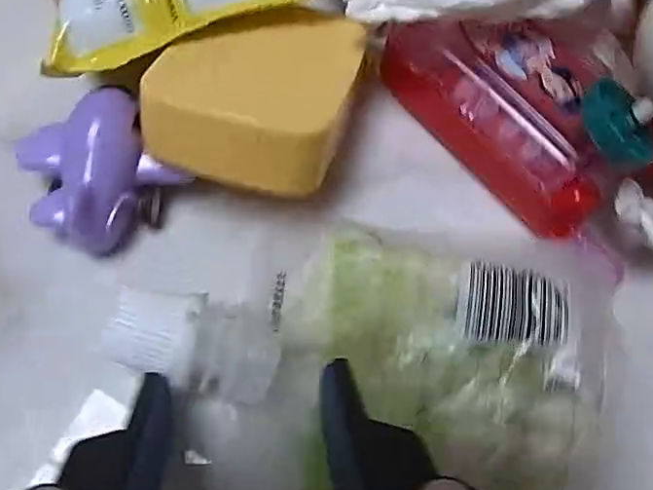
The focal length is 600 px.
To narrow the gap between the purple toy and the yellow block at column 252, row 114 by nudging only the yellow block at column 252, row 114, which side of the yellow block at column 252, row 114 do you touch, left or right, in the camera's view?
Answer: Right
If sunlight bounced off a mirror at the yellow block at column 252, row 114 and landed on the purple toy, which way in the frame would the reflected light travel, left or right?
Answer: Left
